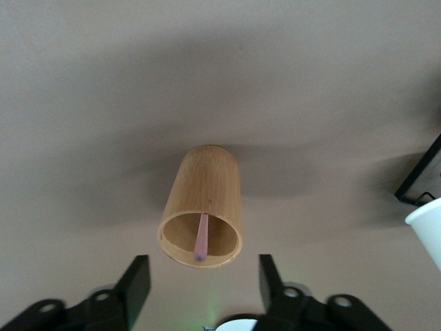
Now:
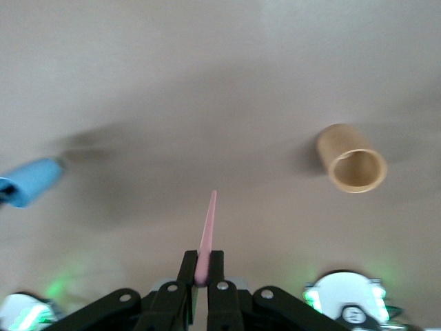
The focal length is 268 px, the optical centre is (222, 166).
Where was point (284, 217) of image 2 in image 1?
[162, 261]
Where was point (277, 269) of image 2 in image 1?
[169, 315]
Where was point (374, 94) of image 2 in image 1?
[250, 104]
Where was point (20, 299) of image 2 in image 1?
out of view
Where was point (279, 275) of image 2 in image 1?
[173, 320]
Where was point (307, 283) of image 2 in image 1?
[209, 326]
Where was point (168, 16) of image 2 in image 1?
out of view
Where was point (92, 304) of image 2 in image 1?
on the gripper
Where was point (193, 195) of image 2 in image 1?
[33, 237]
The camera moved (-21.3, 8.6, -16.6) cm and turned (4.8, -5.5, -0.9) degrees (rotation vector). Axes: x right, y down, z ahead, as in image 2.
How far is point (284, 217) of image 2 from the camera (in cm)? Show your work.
Match in image 1: (162, 261)
Lens distortion: small
Corrected for the turn = (162, 261) rotated by (-4.8, 5.5, 0.9) degrees = (185, 284)
Parallax in x = 185 - 284 = -99 px
Pixels from centre = 185 - 222 = -37 px
Depth = (focal length * move right - pixels from centre * move ahead) / parallax = (268 * (-21.3) - (-37) * (-16.6)) / (-99) = (-5708.4 - 614.2) / (-99) = -6322.6 / (-99) = 63.9 cm
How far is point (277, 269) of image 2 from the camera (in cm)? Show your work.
Match in image 1: (169, 315)
Lens distortion: small
Corrected for the turn = (169, 315) rotated by (-4.8, 5.5, 0.9) degrees = (191, 343)
Parallax in x = 191 - 277 = -86 px
Pixels from centre = 191 - 222 = -31 px
Depth = (focal length * move right - pixels from centre * move ahead) / parallax = (268 * (-21.3) - (-31) * (-16.6)) / (-86) = (-5708.4 - 514.6) / (-86) = -6223 / (-86) = 72.4 cm
